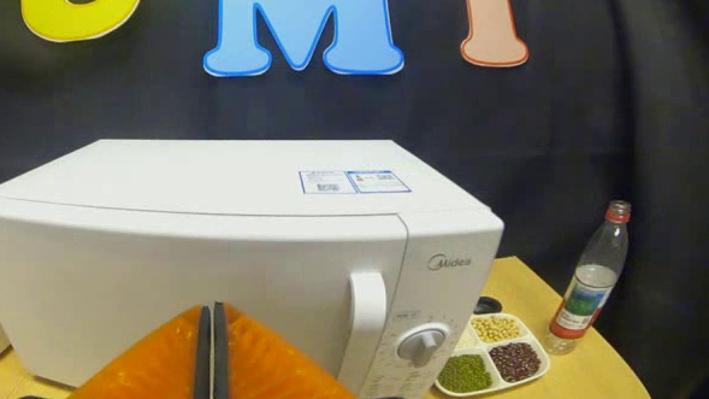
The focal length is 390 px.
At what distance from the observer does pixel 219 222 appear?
0.729 ft

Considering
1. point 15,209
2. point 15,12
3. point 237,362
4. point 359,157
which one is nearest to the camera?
point 237,362

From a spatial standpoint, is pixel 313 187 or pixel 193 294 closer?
pixel 193 294

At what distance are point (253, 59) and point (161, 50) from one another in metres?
0.163

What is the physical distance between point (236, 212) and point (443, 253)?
0.435 feet

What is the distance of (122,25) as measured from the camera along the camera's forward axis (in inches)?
20.94

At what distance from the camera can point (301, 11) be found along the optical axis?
1.951 ft

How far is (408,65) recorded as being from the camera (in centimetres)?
66.2

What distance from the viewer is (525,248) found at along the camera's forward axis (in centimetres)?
78.9

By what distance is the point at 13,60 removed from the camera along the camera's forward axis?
0.486 metres

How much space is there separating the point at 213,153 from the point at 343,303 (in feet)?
0.756

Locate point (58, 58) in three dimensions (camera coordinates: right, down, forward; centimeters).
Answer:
(-51.8, -29.0, 51.7)

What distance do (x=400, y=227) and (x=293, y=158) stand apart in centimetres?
17.2

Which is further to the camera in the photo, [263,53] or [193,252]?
[263,53]

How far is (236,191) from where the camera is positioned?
27.3 centimetres

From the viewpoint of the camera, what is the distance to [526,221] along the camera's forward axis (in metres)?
0.768

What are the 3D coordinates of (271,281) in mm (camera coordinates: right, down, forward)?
(-47, 57, 231)
